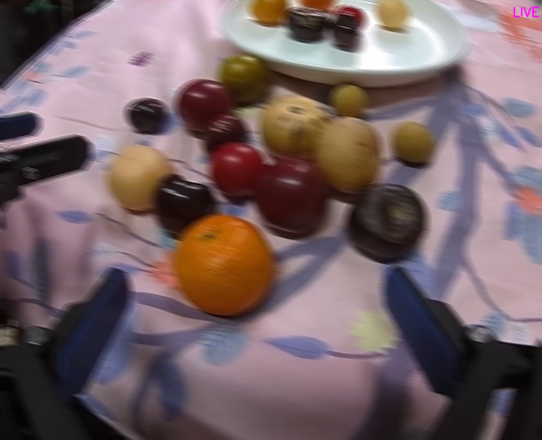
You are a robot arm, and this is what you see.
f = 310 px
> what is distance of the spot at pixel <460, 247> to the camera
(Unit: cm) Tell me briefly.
Roughly 14.9 cm from the viewpoint.
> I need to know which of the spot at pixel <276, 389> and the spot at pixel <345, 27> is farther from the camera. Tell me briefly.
My answer is the spot at pixel <345, 27>.
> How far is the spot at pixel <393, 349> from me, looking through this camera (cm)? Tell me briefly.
12.5 cm, roughly.
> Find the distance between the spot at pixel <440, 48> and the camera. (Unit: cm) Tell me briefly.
Looks like 23.2 cm.
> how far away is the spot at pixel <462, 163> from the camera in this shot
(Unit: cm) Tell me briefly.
It's roughly 17.8 cm from the lens.
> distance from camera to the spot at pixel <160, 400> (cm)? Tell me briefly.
Around 10.8 cm.
